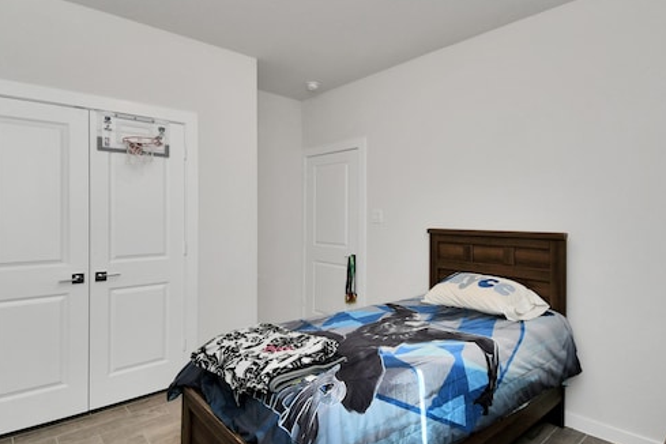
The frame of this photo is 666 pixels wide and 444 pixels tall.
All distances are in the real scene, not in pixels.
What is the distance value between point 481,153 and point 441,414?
199 cm

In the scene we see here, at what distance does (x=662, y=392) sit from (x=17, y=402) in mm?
3768

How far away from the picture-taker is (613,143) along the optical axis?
220 centimetres

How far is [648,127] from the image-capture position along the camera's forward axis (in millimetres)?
2063

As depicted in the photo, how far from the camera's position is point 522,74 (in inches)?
103

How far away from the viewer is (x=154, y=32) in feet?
9.80

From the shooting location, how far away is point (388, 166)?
3.61 meters

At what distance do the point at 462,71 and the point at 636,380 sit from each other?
2.38 meters

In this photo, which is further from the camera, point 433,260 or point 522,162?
point 433,260

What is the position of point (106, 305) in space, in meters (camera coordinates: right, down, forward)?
(-1.54, 0.57, 2.87)

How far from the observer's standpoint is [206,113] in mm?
3243

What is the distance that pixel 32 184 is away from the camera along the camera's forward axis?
262 cm

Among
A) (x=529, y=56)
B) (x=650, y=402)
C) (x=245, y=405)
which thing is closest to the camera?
(x=245, y=405)

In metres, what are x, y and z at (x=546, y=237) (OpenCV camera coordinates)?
(1.38, 0.10, 2.42)

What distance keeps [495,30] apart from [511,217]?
53.9 inches

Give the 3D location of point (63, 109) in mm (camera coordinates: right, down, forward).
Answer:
(-1730, -730, 2698)

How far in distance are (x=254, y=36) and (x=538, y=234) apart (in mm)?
2513

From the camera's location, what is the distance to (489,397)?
5.59ft

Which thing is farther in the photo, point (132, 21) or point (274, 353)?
point (132, 21)

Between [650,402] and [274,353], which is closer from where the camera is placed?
[274,353]

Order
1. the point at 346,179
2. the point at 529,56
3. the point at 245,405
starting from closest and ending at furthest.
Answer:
1. the point at 245,405
2. the point at 529,56
3. the point at 346,179

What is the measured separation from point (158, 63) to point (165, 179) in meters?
0.86

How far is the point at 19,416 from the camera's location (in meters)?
2.60
